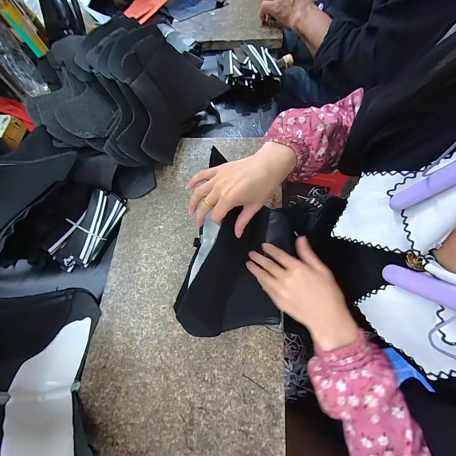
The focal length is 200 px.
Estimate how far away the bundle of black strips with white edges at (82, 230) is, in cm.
36.6
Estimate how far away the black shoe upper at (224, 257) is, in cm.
31.9
